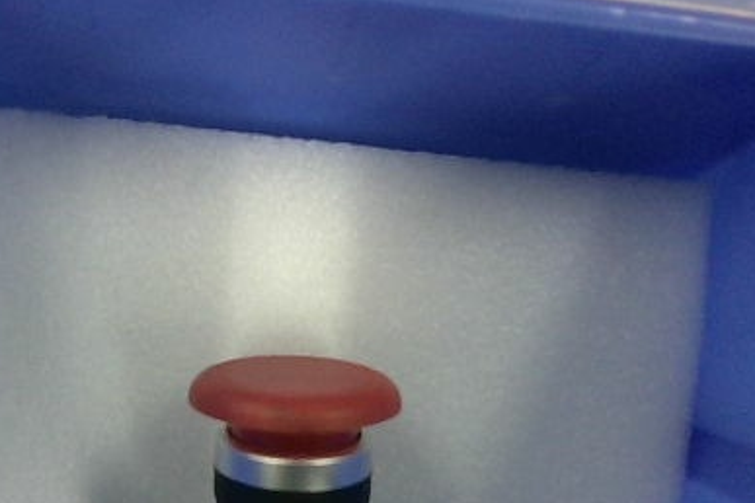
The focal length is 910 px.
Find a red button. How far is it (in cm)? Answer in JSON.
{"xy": [287, 406], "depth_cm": 15.8}
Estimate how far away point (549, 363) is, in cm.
19.3
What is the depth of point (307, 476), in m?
0.157
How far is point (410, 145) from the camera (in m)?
0.185
